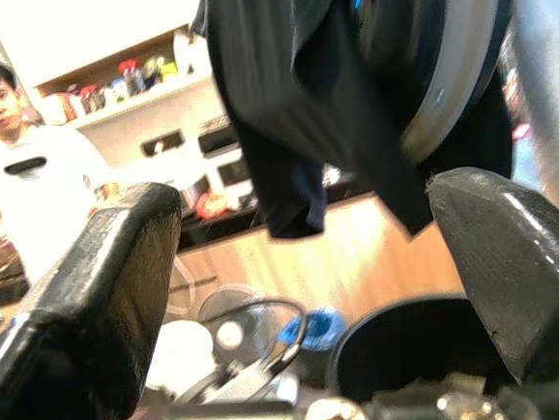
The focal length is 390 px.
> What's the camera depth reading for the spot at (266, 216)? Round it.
60 cm
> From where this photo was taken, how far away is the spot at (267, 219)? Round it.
60 cm
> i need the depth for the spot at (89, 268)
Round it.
6 cm
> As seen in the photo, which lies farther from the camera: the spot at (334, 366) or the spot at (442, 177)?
The spot at (334, 366)
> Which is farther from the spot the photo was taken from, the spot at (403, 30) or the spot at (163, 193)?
The spot at (403, 30)
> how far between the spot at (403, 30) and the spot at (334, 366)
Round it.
34 cm
